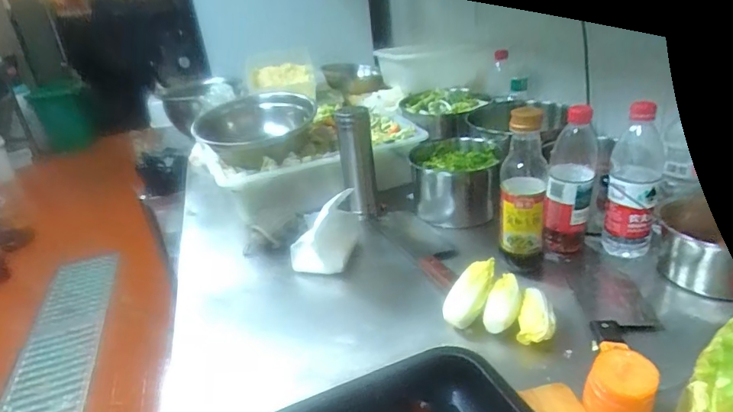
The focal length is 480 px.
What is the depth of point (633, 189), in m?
0.693
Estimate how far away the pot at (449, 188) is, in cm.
94.4
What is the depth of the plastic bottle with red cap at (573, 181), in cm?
74.8
